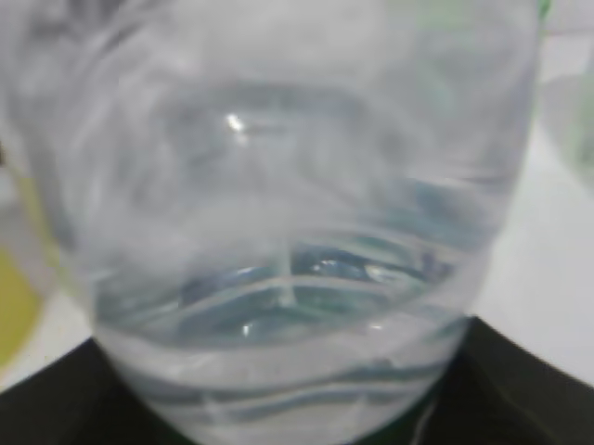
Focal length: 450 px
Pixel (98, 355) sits 0.081 metres from the camera.
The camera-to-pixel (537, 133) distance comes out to 0.220 metres.
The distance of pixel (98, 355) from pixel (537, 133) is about 0.213 metres.
